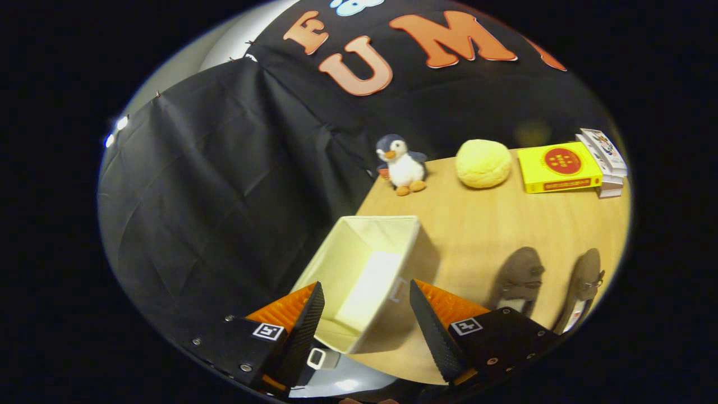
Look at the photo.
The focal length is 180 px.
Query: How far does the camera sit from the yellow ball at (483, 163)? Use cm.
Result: The depth is 38.7 cm.
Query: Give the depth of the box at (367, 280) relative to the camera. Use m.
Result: Its depth is about 0.443 m.
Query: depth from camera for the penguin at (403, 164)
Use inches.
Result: Roughly 23.2 in from the viewpoint.
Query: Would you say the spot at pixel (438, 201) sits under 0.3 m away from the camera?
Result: nope
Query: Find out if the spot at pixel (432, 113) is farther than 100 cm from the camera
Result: nope
